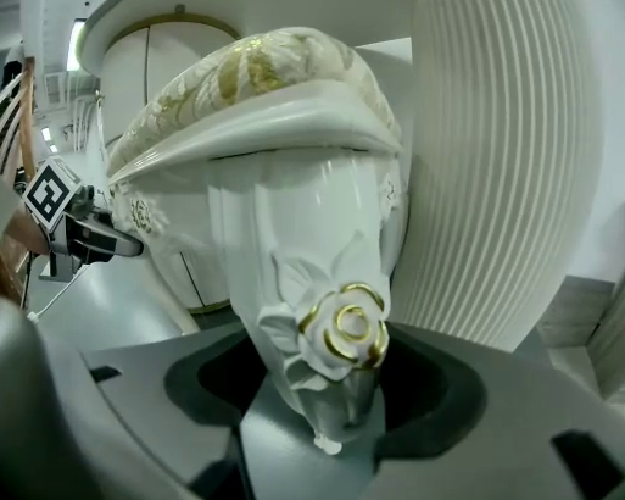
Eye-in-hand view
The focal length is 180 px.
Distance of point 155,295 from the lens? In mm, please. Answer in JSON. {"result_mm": 290}
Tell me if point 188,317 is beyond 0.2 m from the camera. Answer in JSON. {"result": true}
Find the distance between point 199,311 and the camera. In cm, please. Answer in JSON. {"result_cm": 48.0}
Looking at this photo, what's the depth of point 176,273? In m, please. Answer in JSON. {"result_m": 0.417}
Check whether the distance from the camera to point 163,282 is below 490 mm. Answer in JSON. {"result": true}
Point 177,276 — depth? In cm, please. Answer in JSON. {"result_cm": 42.0}
